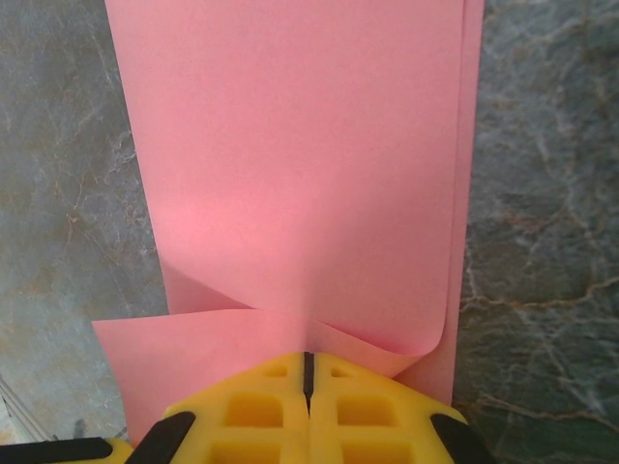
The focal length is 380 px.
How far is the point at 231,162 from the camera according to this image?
3.55 inches

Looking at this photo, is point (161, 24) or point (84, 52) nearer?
point (161, 24)

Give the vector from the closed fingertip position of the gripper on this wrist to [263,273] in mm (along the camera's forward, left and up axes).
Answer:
(1, 13, 24)

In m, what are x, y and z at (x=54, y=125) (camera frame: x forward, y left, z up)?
(0.154, 0.107, 0.043)

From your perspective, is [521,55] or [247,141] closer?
[521,55]

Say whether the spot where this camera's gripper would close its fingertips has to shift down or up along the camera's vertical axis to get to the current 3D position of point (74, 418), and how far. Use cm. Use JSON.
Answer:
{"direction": "down", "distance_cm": 11.2}

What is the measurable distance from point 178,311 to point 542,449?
0.347 ft

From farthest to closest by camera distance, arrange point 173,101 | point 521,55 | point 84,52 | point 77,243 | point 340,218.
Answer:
1. point 77,243
2. point 84,52
3. point 173,101
4. point 340,218
5. point 521,55

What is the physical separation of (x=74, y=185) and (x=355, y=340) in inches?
5.54

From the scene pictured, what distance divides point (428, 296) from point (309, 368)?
30 mm

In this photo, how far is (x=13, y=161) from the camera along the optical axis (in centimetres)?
20.4

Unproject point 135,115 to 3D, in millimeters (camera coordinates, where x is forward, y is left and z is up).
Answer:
(111, 53, 34)

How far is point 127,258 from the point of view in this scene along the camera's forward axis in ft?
0.478

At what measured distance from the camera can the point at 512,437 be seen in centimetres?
6.6

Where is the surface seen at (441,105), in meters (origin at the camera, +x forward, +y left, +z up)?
(0.058, -0.020, 0.019)

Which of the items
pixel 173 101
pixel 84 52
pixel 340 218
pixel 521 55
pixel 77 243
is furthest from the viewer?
pixel 77 243

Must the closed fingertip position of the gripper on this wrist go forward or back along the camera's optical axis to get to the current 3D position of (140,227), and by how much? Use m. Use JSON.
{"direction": "forward", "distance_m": 0.038}

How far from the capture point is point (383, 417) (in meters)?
0.070

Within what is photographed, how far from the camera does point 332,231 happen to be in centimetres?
7.7

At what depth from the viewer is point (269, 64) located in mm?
75

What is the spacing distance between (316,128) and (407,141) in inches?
0.74

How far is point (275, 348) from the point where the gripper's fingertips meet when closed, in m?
0.012

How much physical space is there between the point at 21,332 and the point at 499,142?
405 millimetres

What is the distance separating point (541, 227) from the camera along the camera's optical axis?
5.4 centimetres

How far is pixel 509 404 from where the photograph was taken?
0.065m
